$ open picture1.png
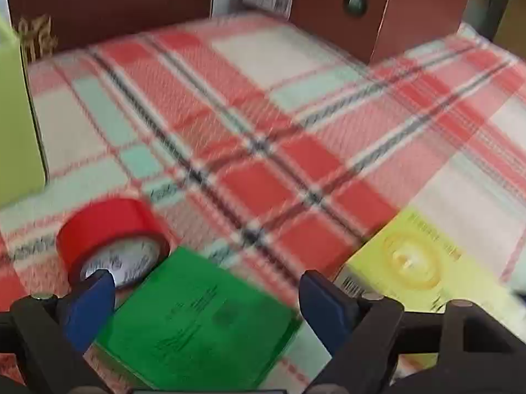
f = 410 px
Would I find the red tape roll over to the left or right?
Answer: left
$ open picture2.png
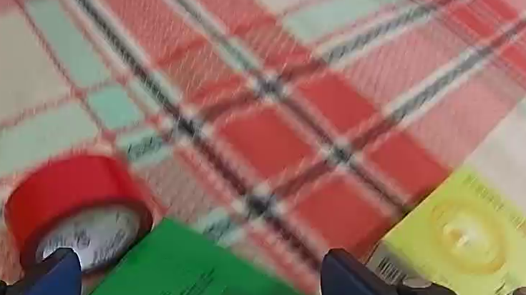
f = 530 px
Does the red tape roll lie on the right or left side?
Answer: left
